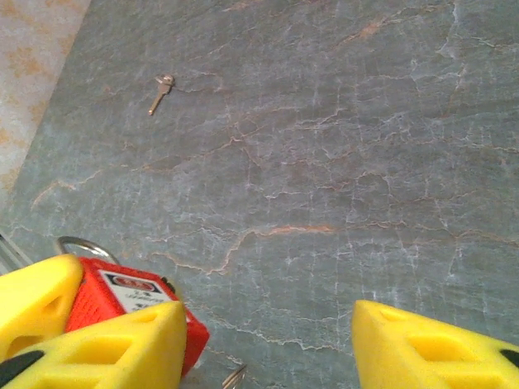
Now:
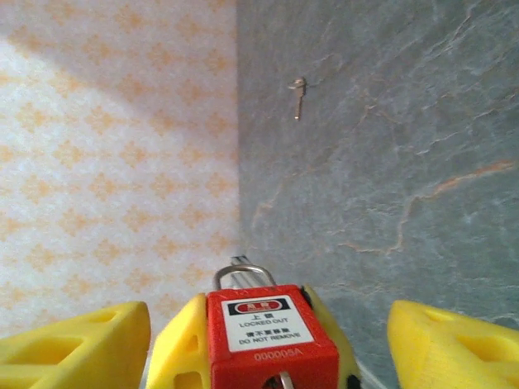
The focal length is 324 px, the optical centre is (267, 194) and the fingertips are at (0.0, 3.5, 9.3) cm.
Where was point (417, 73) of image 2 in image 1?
[287, 133]
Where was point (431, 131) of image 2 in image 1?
[283, 183]
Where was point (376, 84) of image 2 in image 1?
[248, 123]
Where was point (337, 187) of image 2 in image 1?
[174, 197]
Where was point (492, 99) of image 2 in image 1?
[333, 179]
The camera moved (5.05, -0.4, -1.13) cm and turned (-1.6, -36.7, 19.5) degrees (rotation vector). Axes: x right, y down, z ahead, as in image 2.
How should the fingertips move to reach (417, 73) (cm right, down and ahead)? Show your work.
Same point in image 1: (287, 133)
Lens distortion: small
With the camera's turn undone = (287, 133) rotated by (1.6, 36.7, -19.5) degrees = (502, 59)
Shift in x = 502 - 417 = 85 px
Pixels from centre = 502 - 267 = 235 px
Depth = (focal length * move right - pixels from centre * move ahead) / shift = (324 * 5.05 - 235 * (-1.13)) / 85 = (1636.2 - (-265.55)) / 85 = 1901.75 / 85 = 22.4 cm
Right of the camera = (x - centre x) * depth / focal length = (417 - 267) * 22.4 / 324 = 10.4 cm
Down from the camera = (y - centre y) * depth / focal length = (73 - 194) * 22.4 / 324 = -8.4 cm
From the fingertips = (right, down, depth) - fingertips = (10.4, -8.4, 22.4) - (0.0, 3.5, 9.3) = (10.4, -11.9, 13.1) cm
If I closed now, would that point be between the fingertips? no
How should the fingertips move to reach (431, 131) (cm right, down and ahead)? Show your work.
Same point in image 1: (283, 183)
Lens distortion: small
With the camera's turn undone = (283, 183) rotated by (1.6, 36.7, -19.5) degrees = (520, 120)
Shift in x = 520 - 431 = 89 px
Pixels from centre = 520 - 267 = 253 px
Depth = (focal length * move right - pixels from centre * move ahead) / shift = (324 * 5.05 - 253 * (-1.13)) / 89 = (1636.2 - (-285.89)) / 89 = 1922.09 / 89 = 21.6 cm
Right of the camera = (x - centre x) * depth / focal length = (431 - 267) * 21.6 / 324 = 10.9 cm
Down from the camera = (y - centre y) * depth / focal length = (131 - 194) * 21.6 / 324 = -4.2 cm
From the fingertips = (right, down, depth) - fingertips = (10.9, -4.2, 21.6) - (0.0, 3.5, 9.3) = (10.9, -7.7, 12.3) cm
If I closed now, would that point be between the fingertips? no
